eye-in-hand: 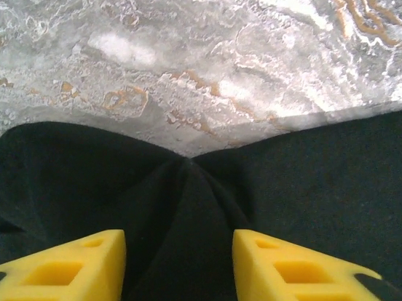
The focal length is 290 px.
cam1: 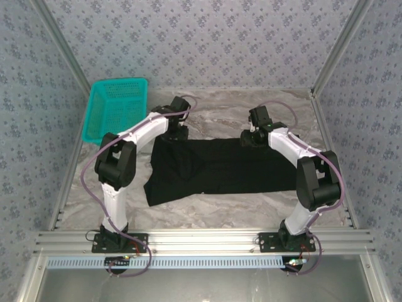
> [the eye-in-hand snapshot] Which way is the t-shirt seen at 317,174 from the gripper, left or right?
right
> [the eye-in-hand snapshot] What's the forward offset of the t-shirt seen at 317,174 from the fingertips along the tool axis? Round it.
roughly 5cm
